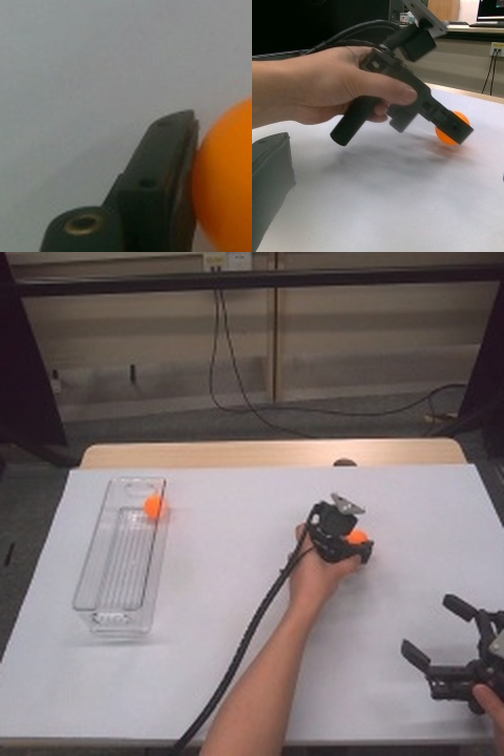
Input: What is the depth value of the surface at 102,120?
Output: 13.7 cm
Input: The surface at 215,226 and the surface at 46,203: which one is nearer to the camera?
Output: the surface at 215,226
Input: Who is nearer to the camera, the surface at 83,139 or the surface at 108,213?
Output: the surface at 108,213
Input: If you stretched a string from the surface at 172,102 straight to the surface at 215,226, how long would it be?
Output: 6.2 cm
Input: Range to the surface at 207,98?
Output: 13.8 cm
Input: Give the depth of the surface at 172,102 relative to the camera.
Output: 13.8 cm
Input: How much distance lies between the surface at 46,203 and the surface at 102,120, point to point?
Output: 2.8 cm
